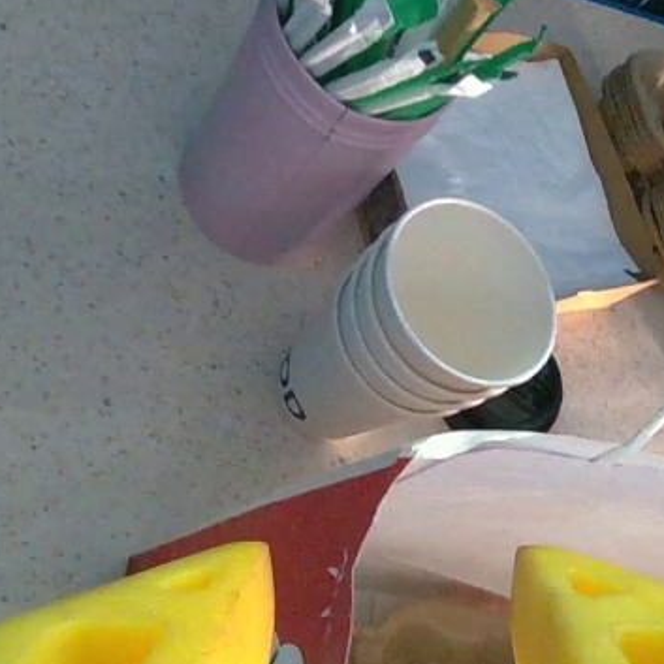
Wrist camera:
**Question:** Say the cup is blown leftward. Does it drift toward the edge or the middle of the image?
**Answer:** The middle.

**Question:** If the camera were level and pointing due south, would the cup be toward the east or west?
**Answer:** West.

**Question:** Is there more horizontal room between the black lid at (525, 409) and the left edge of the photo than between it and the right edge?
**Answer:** Yes.

